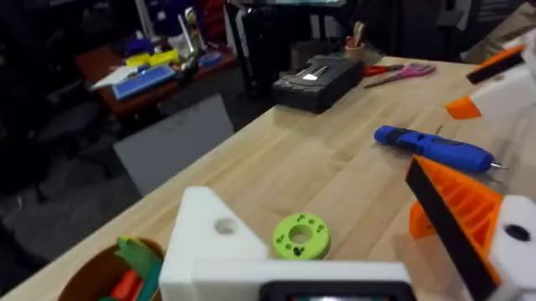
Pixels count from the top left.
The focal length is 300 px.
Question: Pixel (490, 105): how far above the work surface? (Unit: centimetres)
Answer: 21.5

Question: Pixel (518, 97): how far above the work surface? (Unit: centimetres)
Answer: 22.7

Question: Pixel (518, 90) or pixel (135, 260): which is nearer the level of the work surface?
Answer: pixel (135, 260)

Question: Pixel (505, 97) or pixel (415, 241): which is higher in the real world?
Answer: pixel (505, 97)

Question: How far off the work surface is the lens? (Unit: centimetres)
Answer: 41.1

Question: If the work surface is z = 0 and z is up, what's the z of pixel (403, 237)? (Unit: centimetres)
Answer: 0.0

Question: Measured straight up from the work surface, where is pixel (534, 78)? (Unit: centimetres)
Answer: 24.7

